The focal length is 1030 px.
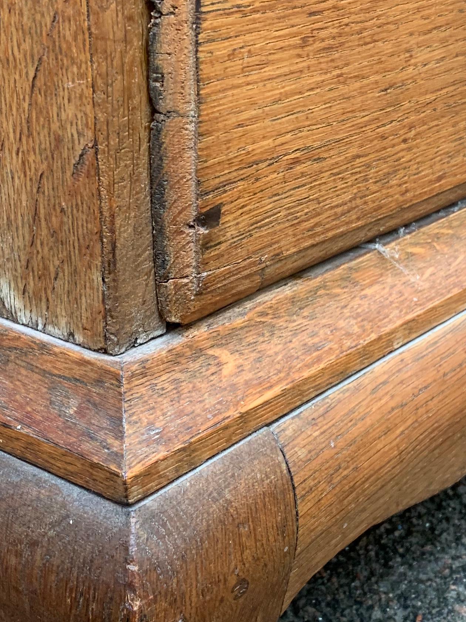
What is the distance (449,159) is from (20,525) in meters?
0.36

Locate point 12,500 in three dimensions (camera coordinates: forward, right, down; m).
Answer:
(0.51, -0.11, 0.09)

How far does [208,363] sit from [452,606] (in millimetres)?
386

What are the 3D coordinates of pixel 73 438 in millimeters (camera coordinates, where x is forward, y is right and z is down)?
(483, -75, 60)

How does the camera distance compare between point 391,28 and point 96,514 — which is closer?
point 96,514

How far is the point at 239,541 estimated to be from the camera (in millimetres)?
515

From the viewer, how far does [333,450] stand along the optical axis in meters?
0.57

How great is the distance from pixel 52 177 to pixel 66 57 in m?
0.06

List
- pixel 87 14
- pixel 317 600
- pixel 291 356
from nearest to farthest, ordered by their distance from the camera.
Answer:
pixel 87 14, pixel 291 356, pixel 317 600

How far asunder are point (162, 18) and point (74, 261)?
0.12 meters

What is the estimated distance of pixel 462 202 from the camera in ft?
2.32

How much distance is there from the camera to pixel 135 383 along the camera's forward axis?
19.0 inches

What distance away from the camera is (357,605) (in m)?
0.79

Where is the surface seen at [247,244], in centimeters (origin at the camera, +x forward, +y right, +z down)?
(53, 1, -3)

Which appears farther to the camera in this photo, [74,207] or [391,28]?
[391,28]

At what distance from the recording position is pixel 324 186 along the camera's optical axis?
0.57 metres

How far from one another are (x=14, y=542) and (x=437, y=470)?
31 centimetres

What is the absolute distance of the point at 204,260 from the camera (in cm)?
51

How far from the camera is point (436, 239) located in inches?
26.3

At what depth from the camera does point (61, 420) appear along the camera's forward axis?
0.49m

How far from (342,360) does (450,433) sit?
0.48ft

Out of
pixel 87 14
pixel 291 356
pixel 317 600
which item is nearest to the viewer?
pixel 87 14

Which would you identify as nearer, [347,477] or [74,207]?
[74,207]
